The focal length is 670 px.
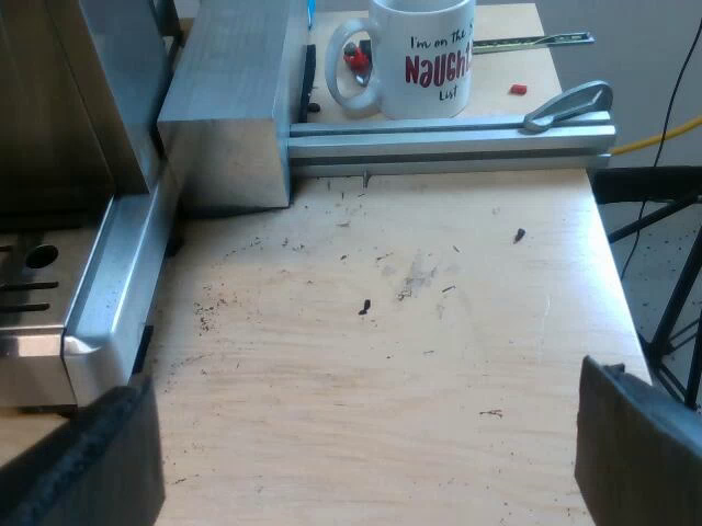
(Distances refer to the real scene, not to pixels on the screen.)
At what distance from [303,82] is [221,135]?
17.8cm

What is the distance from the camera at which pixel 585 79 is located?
128.5 cm

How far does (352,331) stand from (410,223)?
103mm

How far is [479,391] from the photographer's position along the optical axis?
0.373 m

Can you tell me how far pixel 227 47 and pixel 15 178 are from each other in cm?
17.5

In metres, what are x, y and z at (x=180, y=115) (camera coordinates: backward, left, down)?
(-0.434, 0.116, -0.103)

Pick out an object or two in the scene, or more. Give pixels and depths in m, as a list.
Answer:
- mug [422, 60]: 0.502 m

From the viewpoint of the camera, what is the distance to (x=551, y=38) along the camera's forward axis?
24.51 inches

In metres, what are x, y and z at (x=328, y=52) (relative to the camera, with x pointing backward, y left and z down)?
(-0.510, 0.024, -0.169)

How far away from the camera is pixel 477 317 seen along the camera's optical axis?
40.9cm

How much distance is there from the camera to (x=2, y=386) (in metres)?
0.349

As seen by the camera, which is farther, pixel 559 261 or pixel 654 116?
pixel 654 116

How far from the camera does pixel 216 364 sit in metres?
0.397

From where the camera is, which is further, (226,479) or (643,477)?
(226,479)

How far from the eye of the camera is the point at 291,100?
0.511 m

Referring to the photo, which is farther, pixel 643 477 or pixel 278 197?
pixel 278 197

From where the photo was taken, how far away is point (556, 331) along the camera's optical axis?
398mm

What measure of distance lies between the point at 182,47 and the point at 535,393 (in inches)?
15.18
